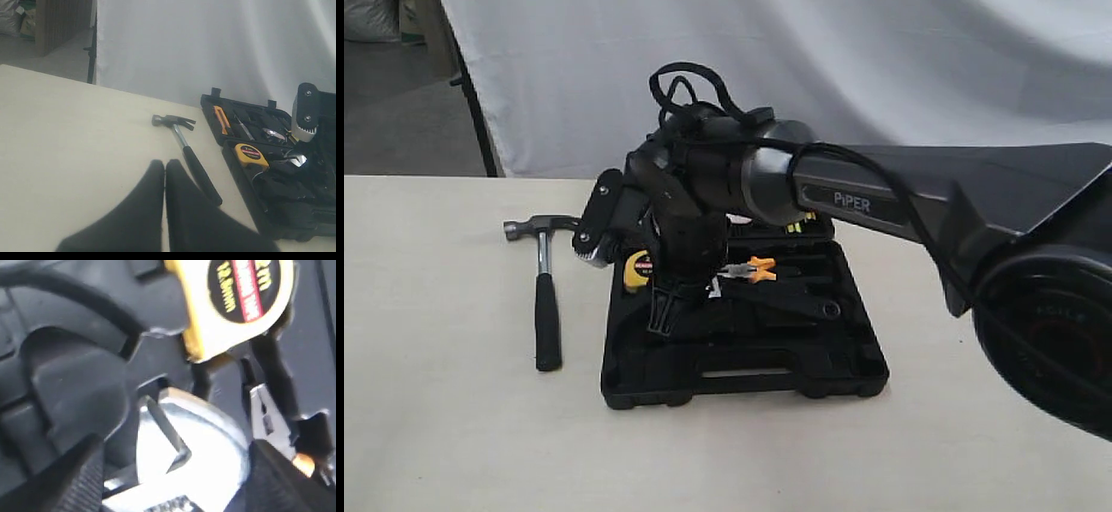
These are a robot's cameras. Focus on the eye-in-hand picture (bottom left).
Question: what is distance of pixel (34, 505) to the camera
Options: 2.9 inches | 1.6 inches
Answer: 2.9 inches

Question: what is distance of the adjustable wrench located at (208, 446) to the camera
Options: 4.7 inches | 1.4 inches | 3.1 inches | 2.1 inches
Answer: 4.7 inches

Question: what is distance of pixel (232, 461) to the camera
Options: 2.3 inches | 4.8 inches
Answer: 4.8 inches

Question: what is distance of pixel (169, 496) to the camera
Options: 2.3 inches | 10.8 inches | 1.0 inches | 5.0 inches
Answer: 5.0 inches

